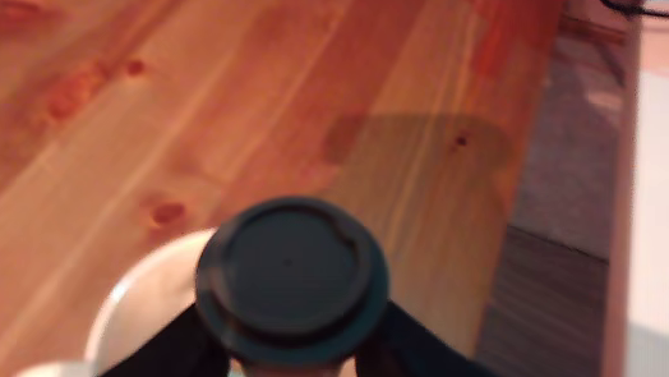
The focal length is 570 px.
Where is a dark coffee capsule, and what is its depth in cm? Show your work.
Pixel: (290, 281)
Edges: (224, 347), (371, 235)
Size in pixels = sqrt((371 - 224)**2 + (347 - 235)**2) = 185 px
Actual size ~ 3.3 cm
Distance = focal length * actual size / size in pixels = 570 * 3.3 / 185 = 10.2 cm
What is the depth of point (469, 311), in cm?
26.1
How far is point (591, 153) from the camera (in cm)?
131.2
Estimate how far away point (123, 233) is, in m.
0.270
